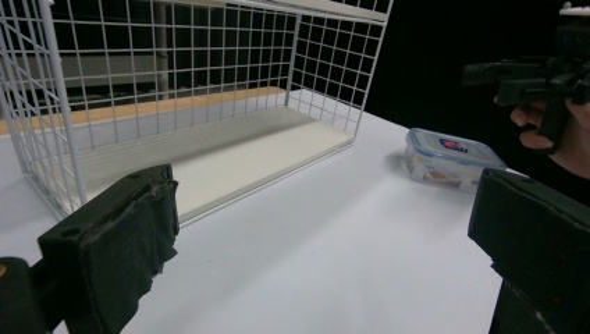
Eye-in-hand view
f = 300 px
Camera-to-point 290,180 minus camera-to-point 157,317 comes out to 179 mm.
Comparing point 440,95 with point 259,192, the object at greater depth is point 440,95.
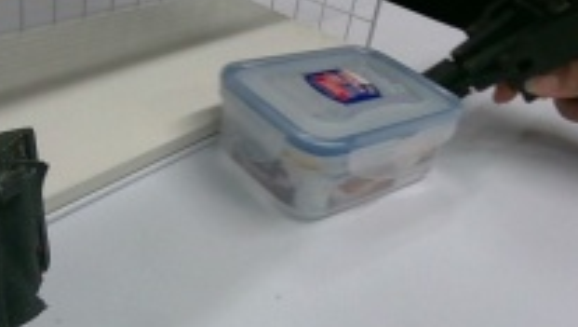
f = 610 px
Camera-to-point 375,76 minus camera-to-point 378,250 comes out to 48 mm.
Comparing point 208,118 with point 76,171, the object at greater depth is point 208,118.
